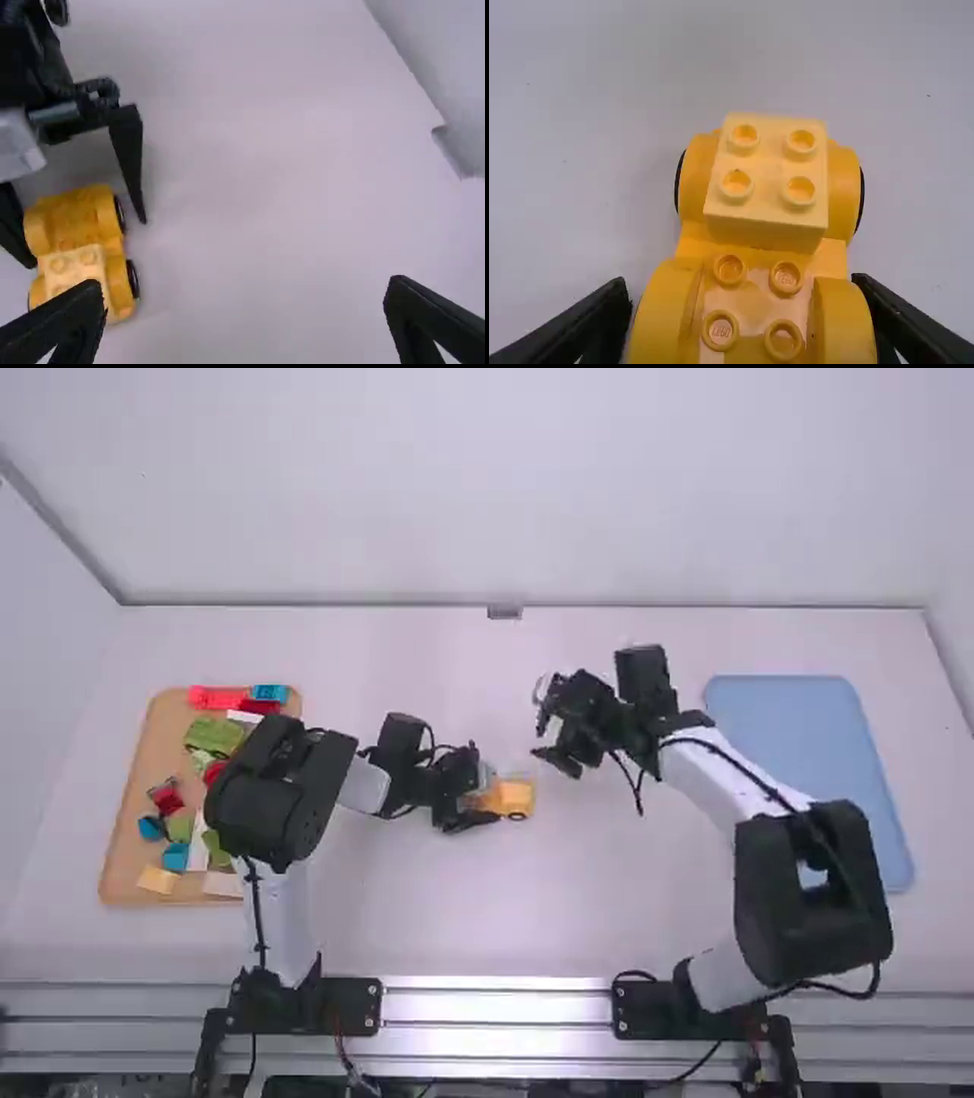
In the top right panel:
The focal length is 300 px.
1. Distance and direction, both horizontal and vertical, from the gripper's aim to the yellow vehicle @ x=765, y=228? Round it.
1 cm right, 3 cm up.
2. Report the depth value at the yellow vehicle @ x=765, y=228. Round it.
8 cm.
